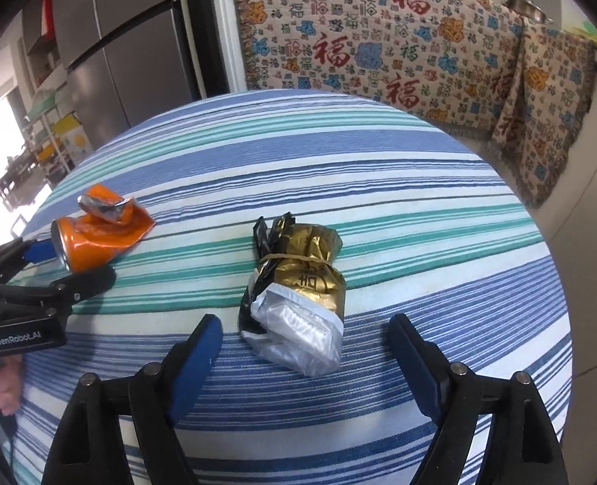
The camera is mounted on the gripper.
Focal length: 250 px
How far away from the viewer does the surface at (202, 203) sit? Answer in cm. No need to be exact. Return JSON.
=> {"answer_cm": 19}
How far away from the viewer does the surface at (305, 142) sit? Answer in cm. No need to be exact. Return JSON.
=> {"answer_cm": 24}
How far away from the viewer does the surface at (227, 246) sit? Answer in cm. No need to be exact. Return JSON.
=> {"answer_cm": 15}
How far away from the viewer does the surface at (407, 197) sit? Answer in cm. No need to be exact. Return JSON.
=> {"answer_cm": 18}
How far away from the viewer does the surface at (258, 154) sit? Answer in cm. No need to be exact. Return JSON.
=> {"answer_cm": 23}
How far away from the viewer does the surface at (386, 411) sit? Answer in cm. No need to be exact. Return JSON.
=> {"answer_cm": 9}
